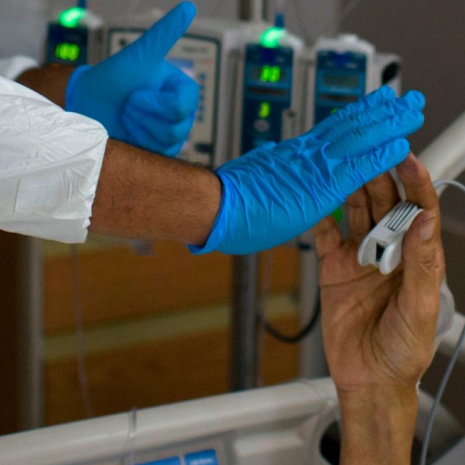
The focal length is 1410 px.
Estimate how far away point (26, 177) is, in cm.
94.9
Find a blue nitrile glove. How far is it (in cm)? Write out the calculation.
Position in the image: (311, 172)
Edges: (191, 249), (423, 99)
Size in pixels = √((423 - 191)² + (249 - 99)²) = 276 px
True size ≈ 20.9 cm
Distance = focal length · true size / size in pixels = 1410 · 20.9 / 276 = 106.8 cm
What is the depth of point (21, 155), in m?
0.946
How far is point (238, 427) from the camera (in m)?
1.146
